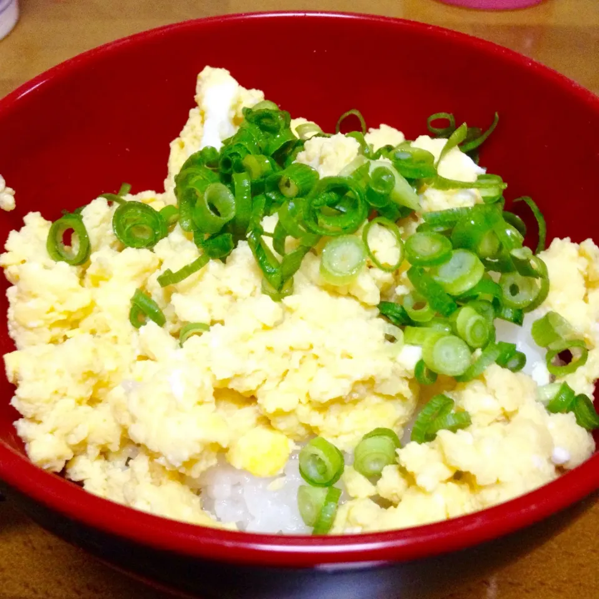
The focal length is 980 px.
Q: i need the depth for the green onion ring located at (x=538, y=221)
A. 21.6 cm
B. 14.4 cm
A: A
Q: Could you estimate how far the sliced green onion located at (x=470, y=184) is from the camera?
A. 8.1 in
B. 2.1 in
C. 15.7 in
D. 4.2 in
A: A
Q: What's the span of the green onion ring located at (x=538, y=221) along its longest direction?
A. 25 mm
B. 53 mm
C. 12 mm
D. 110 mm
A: C
